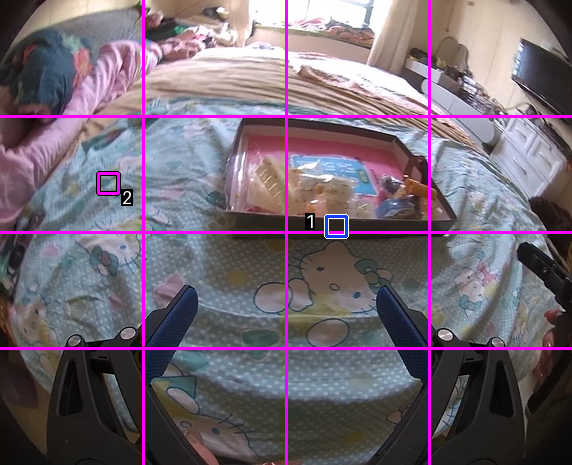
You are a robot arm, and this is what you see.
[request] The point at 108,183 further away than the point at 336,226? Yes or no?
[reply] Yes
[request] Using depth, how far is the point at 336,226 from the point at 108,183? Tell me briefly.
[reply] 32.5 cm or so.
